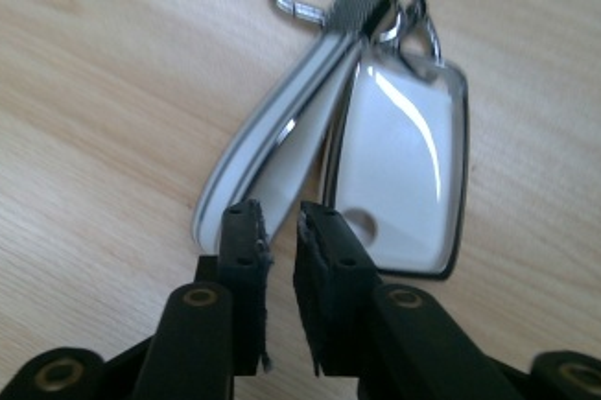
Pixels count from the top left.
[request] How much is the width of the key fob near <395, 163>?
A: 4.5 centimetres
B: 3.1 centimetres
[reply] A: 4.5 centimetres
[request] Camera-to-key fob near <395, 163> range?
A: 2.9 centimetres
B: 4.8 centimetres
C: 7.8 centimetres
D: 12.9 centimetres
[reply] D: 12.9 centimetres
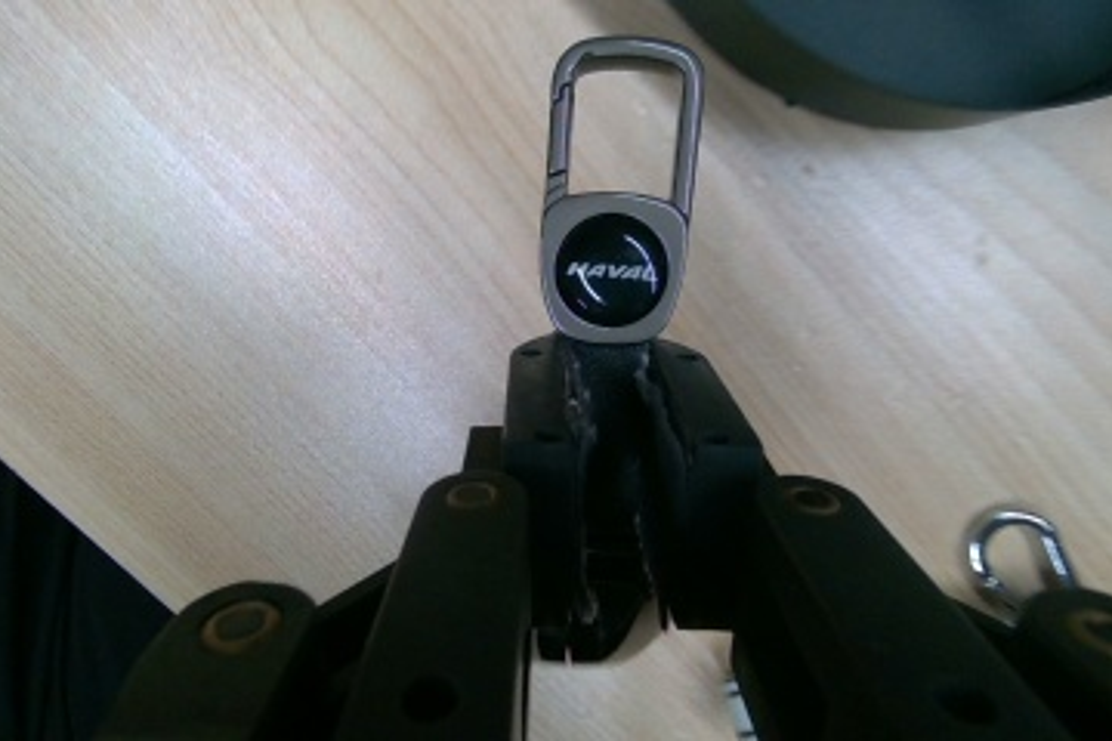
[request] How much is the width of the round black emblem (centimetres)?
[reply] 1.4 centimetres
[request] Camera-to-round black emblem range?
A: 8.4 centimetres
B: 3.9 centimetres
[reply] A: 8.4 centimetres
